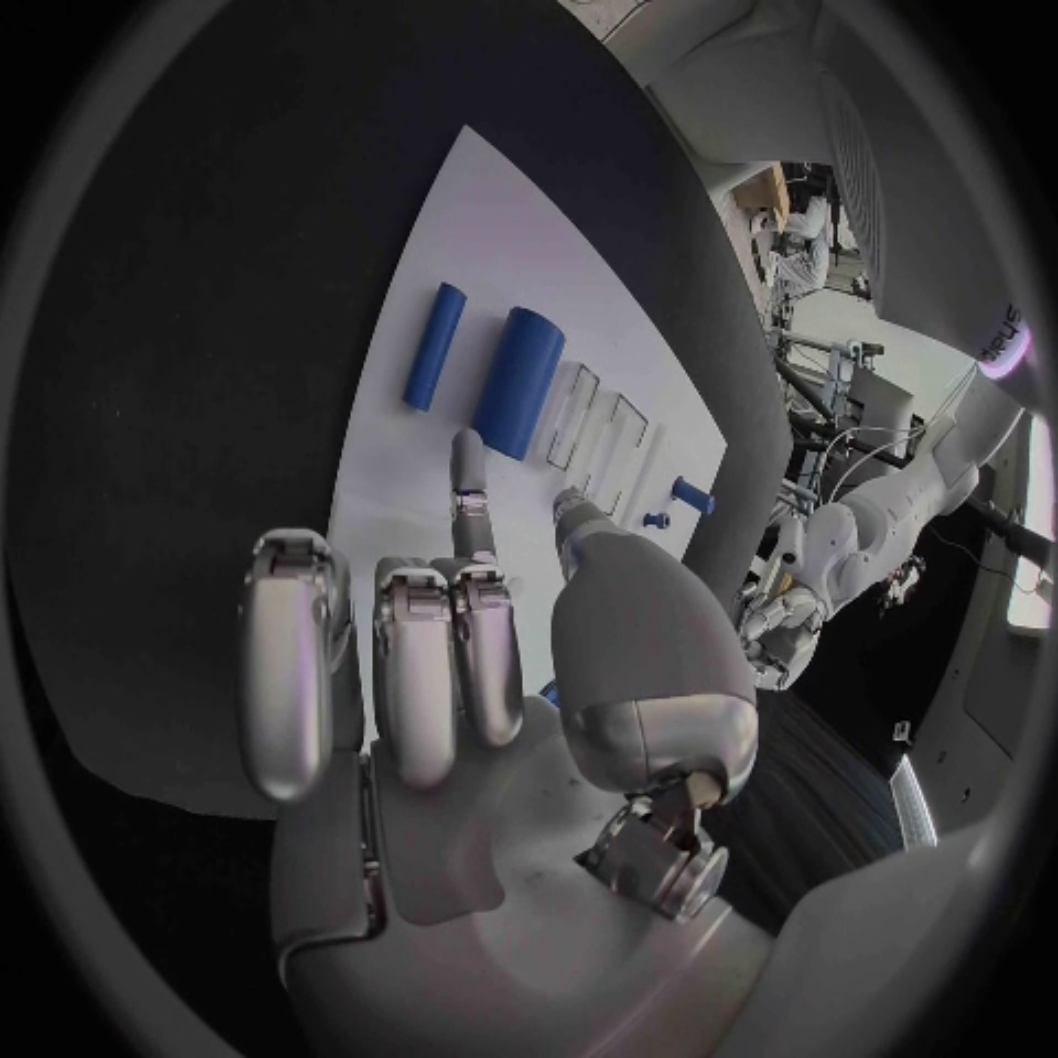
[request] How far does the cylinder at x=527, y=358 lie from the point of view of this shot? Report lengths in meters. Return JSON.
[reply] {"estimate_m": 0.137}
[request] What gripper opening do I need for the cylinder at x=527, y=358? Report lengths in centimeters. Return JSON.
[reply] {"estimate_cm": 2.9}
